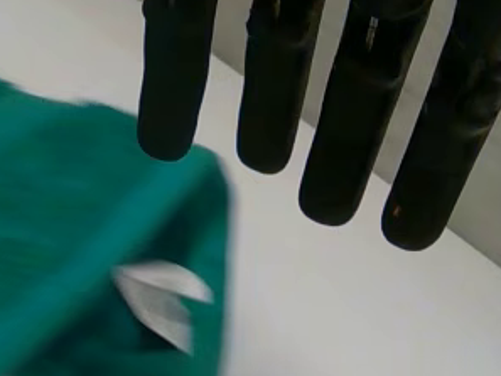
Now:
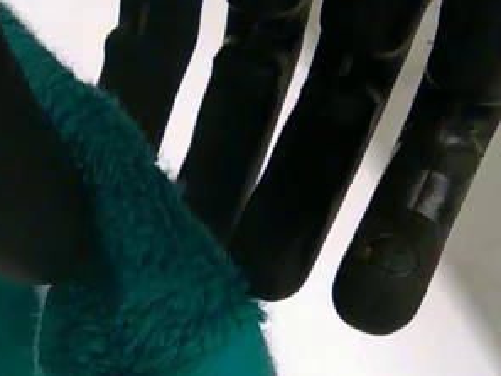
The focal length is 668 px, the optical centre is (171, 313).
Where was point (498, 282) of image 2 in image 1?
out of view
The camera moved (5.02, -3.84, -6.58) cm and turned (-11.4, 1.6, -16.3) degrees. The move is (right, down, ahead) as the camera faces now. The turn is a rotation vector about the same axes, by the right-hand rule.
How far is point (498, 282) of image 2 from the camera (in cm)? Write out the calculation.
In image 1: out of view, so can't triangulate
Depth ≈ 63.1 cm
